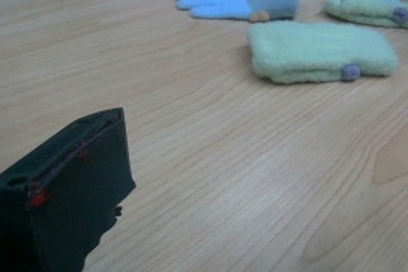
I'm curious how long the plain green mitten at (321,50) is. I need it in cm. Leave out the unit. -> 10.7
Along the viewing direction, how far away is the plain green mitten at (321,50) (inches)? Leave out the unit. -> 9.4
